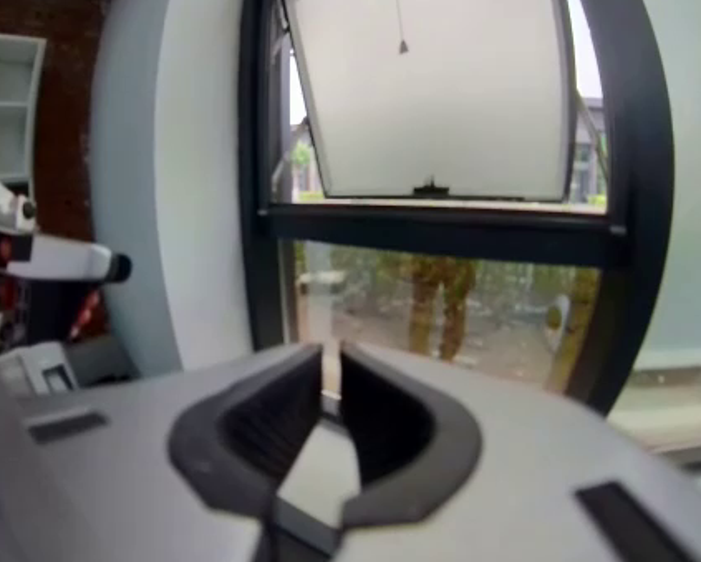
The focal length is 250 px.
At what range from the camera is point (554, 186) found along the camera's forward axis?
1.916 feet

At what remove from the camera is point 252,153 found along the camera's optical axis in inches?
23.84

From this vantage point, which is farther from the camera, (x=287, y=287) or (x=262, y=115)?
(x=287, y=287)

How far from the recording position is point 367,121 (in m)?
0.70

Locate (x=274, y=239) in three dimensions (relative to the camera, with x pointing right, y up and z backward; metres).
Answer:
(-0.245, 0.128, -0.769)

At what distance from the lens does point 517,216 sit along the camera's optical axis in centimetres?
39.9

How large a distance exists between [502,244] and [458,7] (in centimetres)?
63.4

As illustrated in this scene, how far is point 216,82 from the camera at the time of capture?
1.534ft

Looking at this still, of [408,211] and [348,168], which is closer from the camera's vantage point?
[408,211]

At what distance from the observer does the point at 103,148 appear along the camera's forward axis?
64.9 cm

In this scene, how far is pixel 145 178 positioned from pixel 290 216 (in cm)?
38.2

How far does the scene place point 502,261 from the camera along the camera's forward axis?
44.4cm

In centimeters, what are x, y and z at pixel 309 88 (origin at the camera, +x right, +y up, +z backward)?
(-13.4, 64.5, -67.4)

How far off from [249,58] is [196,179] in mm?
396

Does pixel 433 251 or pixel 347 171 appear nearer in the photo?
pixel 433 251

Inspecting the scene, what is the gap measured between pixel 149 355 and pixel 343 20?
1332 mm

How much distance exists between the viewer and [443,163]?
0.69 m

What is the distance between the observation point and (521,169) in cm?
60.6

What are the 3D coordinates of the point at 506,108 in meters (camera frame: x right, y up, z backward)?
(0.443, 0.444, -0.521)

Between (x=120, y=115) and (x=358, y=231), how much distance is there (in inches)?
33.59

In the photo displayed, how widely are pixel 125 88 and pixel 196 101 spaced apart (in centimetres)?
34.3
